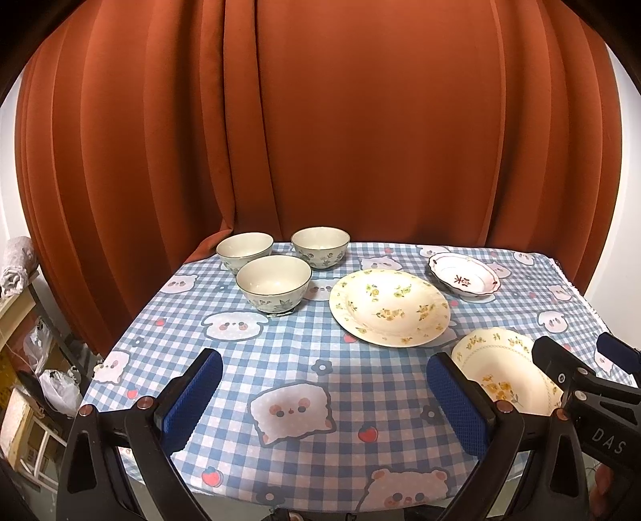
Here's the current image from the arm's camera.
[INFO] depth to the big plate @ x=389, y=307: 17 inches
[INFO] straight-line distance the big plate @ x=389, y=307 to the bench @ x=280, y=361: 8 inches
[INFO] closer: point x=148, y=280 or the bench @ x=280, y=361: the bench @ x=280, y=361
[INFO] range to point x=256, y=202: 23 inches
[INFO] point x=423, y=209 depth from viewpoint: 23 inches
